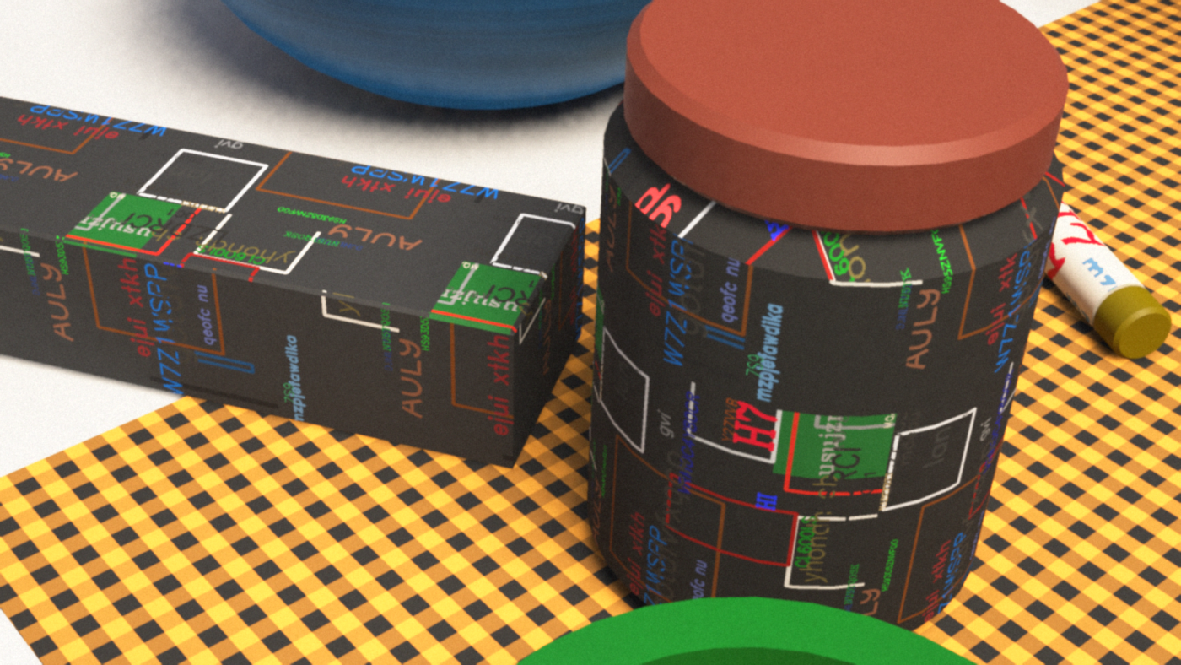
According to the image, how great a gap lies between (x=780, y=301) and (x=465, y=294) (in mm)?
93

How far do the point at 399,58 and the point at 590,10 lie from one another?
1.95 inches

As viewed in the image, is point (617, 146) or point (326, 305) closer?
point (617, 146)

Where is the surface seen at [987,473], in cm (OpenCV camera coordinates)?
(6.9, 2.5, 28.0)

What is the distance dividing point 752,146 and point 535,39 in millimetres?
170

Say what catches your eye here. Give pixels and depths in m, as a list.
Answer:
- jar [816, 294]: 0.239 m

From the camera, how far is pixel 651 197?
25.0cm

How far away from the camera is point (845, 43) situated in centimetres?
25.5

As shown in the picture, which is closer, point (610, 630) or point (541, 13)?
point (610, 630)

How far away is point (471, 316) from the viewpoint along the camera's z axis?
12.28 inches

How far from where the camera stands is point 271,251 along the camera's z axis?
32.7cm

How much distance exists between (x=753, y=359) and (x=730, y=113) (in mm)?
39

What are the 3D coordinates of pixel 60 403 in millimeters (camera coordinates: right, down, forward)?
(-113, 15, 343)

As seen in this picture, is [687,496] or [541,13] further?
[541,13]

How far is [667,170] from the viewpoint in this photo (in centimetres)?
24.6

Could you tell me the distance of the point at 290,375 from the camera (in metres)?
0.332

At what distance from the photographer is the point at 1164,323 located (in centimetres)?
36.2

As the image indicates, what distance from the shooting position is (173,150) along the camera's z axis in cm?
35.8
